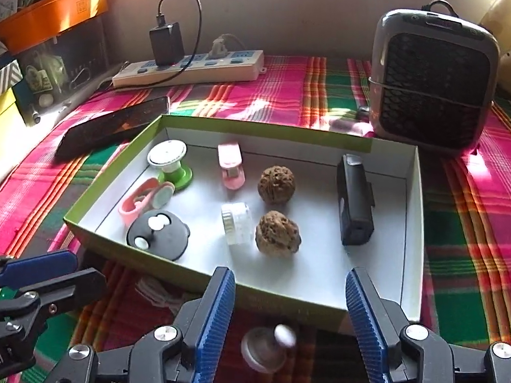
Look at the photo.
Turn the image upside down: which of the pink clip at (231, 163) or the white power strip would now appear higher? The pink clip.
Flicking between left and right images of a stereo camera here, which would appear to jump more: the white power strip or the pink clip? The pink clip.
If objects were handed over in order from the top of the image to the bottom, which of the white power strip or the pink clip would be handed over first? The white power strip.
